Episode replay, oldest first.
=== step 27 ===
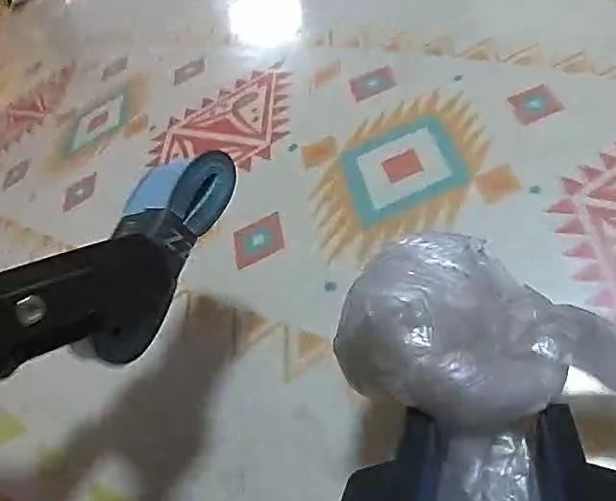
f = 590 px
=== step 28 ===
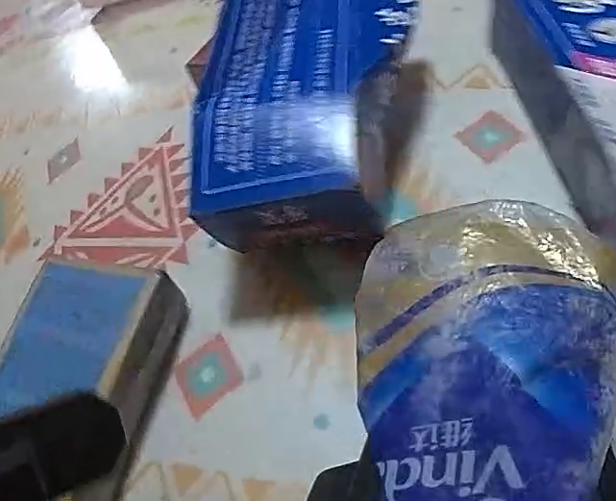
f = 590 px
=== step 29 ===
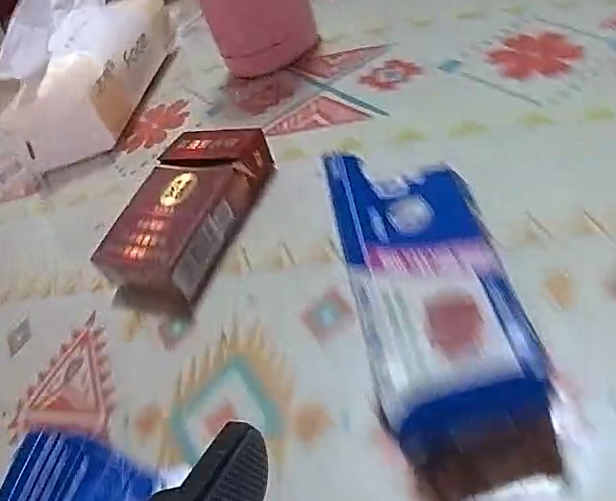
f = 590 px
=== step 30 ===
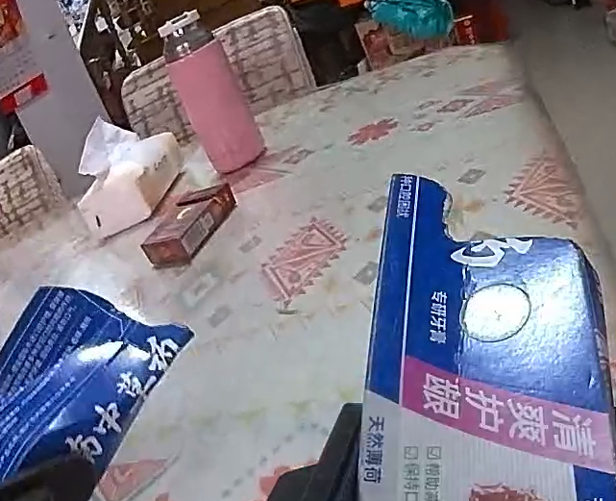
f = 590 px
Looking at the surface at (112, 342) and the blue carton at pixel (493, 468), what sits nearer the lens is the blue carton at pixel (493, 468).
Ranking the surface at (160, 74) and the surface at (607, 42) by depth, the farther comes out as the surface at (607, 42).
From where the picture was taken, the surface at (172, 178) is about 73.4 cm away.
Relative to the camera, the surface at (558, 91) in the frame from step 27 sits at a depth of 20.8 cm.
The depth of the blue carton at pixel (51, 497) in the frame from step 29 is 18.5 cm.
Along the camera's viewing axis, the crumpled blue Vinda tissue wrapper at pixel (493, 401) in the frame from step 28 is 8.3 cm out.
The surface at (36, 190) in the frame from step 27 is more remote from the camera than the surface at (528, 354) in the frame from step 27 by 17.8 cm.
